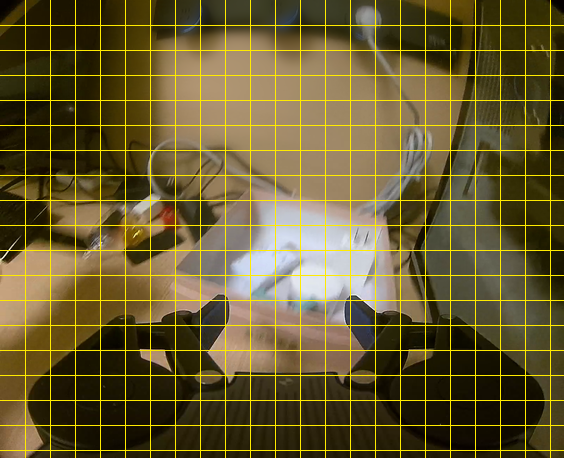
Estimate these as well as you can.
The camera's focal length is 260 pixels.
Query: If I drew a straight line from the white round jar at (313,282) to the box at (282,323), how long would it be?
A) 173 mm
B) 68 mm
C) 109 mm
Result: B) 68 mm
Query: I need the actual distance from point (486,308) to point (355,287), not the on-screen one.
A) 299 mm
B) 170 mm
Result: B) 170 mm
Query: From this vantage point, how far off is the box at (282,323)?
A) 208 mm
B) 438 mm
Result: A) 208 mm
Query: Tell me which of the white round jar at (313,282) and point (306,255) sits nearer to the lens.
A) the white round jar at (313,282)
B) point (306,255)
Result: A) the white round jar at (313,282)
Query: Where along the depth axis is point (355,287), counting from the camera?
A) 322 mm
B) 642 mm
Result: A) 322 mm
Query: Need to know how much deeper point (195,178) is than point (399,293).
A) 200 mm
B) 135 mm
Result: B) 135 mm
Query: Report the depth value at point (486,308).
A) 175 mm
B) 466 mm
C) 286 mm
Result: A) 175 mm
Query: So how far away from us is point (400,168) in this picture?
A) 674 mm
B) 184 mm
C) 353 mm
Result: C) 353 mm
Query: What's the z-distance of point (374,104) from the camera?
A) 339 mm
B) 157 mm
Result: A) 339 mm
